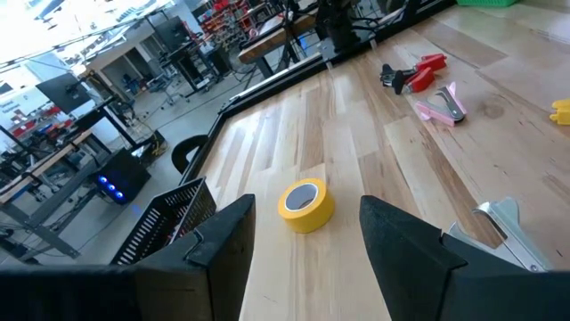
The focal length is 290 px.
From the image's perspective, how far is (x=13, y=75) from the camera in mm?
3346

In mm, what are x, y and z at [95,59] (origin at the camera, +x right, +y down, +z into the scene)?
(-2850, -1546, 4244)

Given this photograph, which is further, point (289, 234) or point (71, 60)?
point (71, 60)

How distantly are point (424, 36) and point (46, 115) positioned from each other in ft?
13.548

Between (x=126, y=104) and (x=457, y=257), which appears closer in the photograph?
(x=457, y=257)

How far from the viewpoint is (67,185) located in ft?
9.973

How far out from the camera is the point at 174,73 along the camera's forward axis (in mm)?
5043

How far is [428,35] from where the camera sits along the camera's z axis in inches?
21.74

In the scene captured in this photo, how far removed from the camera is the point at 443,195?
0.260 metres

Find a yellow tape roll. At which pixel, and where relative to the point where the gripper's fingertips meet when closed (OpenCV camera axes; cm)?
(305, 204), offset (1.0, 2.6, 20.9)

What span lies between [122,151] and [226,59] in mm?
2375

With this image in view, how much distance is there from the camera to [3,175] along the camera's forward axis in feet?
9.138

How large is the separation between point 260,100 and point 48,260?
342.9 centimetres

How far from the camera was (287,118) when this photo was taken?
0.582m

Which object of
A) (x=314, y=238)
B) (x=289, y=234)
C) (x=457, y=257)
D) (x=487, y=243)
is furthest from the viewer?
(x=289, y=234)

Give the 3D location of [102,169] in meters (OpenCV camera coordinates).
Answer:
(-2.062, 0.072, 3.198)

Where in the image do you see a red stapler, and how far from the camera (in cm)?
(416, 76), 42.0 cm

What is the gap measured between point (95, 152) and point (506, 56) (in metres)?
4.135

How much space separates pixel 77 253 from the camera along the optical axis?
294.7 cm
